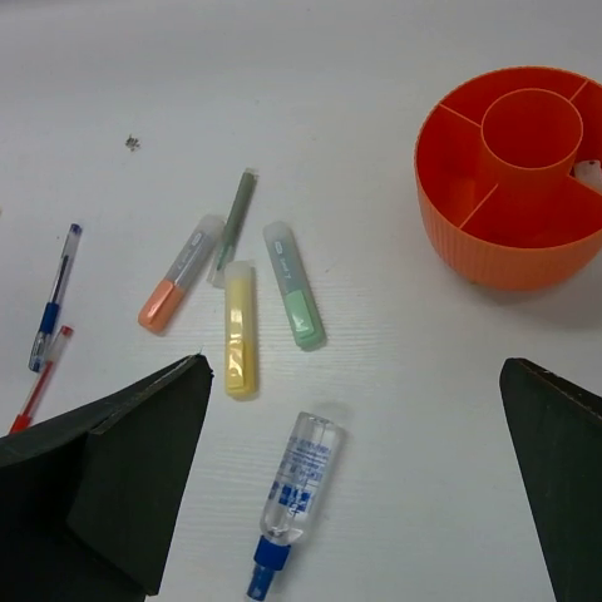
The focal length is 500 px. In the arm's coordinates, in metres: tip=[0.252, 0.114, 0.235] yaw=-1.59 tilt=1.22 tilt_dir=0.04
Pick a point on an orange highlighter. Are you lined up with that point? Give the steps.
Orange highlighter: pixel (168, 295)
Spot straight below the gripper: (410, 437)
Offset right in the picture ≈ -0.201 m
Offset up in the picture ≈ 0.120 m
Picture right, in the arm's axes = (cos(yaw), sin(yaw)) = (cos(-1.59), sin(-1.59)) = (-0.019, -1.000)
Picture up, in the arm's axes = (-sin(yaw), cos(yaw)) = (1.000, -0.019)
Move = offset right * picture right + offset up * picture up = -0.201 * (-0.019, -1.000) + 0.120 * (1.000, -0.019) = (0.124, 0.199) m
New position = tip + move = (0.252, 0.114) + (0.124, 0.199) = (0.376, 0.313) m
Distance to move = sqrt(0.124^2 + 0.199^2) = 0.234 m
Lined up (within 0.02 m)? 0.234 >= 0.02, so no
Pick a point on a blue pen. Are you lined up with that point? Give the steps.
Blue pen: pixel (70, 247)
Spot straight below the gripper: (410, 437)
Offset right in the picture ≈ -0.322 m
Offset up in the picture ≈ 0.182 m
Picture right, in the arm's axes = (cos(yaw), sin(yaw)) = (cos(-1.59), sin(-1.59)) = (-0.019, -1.000)
Picture up, in the arm's axes = (-sin(yaw), cos(yaw)) = (1.000, -0.019)
Move = offset right * picture right + offset up * picture up = -0.322 * (-0.019, -1.000) + 0.182 * (1.000, -0.019) = (0.188, 0.319) m
New position = tip + move = (0.252, 0.114) + (0.188, 0.319) = (0.440, 0.433) m
Distance to move = sqrt(0.188^2 + 0.319^2) = 0.370 m
Lined up (within 0.02 m)? 0.370 >= 0.02, so no
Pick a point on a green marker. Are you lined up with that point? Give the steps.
Green marker: pixel (294, 282)
Spot straight below the gripper: (410, 437)
Offset right in the picture ≈ -0.090 m
Offset up in the picture ≈ 0.125 m
Picture right, in the arm's axes = (cos(yaw), sin(yaw)) = (cos(-1.59), sin(-1.59)) = (-0.019, -1.000)
Picture up, in the arm's axes = (-sin(yaw), cos(yaw)) = (1.000, -0.019)
Move = offset right * picture right + offset up * picture up = -0.090 * (-0.019, -1.000) + 0.125 * (1.000, -0.019) = (0.127, 0.088) m
New position = tip + move = (0.252, 0.114) + (0.127, 0.088) = (0.379, 0.202) m
Distance to move = sqrt(0.127^2 + 0.088^2) = 0.155 m
Lined up (within 0.02 m)? 0.155 >= 0.02, so no
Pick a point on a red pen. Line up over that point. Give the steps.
Red pen: pixel (57, 351)
Spot straight below the gripper: (410, 437)
Offset right in the picture ≈ -0.315 m
Offset up in the picture ≈ 0.078 m
Picture right, in the arm's axes = (cos(yaw), sin(yaw)) = (cos(-1.59), sin(-1.59)) = (-0.019, -1.000)
Picture up, in the arm's axes = (-sin(yaw), cos(yaw)) = (1.000, -0.019)
Move = offset right * picture right + offset up * picture up = -0.315 * (-0.019, -1.000) + 0.078 * (1.000, -0.019) = (0.084, 0.314) m
New position = tip + move = (0.252, 0.114) + (0.084, 0.314) = (0.336, 0.428) m
Distance to move = sqrt(0.084^2 + 0.314^2) = 0.325 m
Lined up before the move (within 0.02 m)? 0.325 >= 0.02, so no
